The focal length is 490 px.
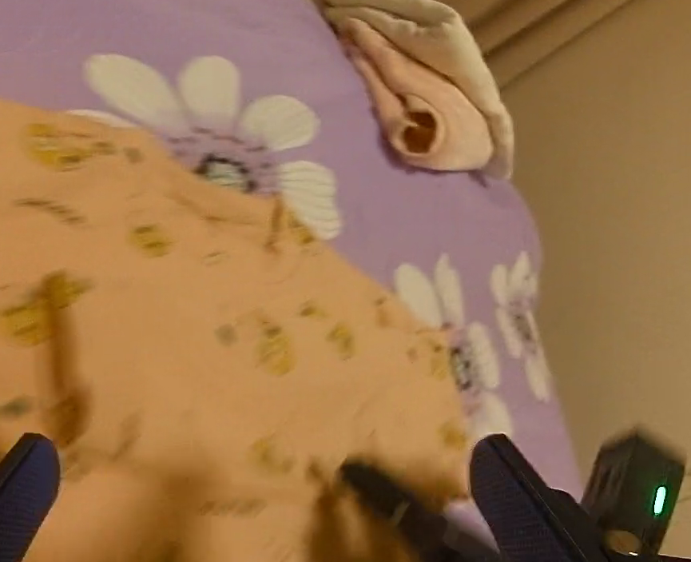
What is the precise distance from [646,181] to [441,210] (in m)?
0.905

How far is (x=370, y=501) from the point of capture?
0.216 metres

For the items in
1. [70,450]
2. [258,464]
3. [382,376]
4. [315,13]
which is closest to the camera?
[70,450]

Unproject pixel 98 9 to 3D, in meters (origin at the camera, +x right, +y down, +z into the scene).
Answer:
(-0.161, -0.190, 0.270)

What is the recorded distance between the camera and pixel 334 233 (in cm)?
38.5

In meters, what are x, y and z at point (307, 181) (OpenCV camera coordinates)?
(-0.028, -0.078, 0.381)

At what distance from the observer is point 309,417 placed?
0.247 meters

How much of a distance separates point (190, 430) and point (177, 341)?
41 millimetres

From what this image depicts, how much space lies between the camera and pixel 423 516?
200mm

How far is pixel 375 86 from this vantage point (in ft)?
1.623

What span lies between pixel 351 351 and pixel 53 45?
26.7 cm

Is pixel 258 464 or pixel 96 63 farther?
pixel 96 63

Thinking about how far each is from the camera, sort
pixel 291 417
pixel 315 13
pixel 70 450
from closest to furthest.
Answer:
pixel 70 450 < pixel 291 417 < pixel 315 13

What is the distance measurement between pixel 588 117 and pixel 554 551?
1477 millimetres

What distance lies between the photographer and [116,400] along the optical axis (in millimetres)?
168

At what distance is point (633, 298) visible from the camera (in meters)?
1.062

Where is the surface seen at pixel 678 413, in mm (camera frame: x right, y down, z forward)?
(771, 284, 906)

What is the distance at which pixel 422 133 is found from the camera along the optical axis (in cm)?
48.9

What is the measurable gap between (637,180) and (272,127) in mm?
1139

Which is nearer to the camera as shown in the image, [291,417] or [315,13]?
[291,417]

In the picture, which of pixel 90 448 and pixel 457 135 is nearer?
pixel 90 448

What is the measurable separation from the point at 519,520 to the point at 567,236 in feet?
4.196

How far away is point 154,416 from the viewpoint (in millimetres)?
177
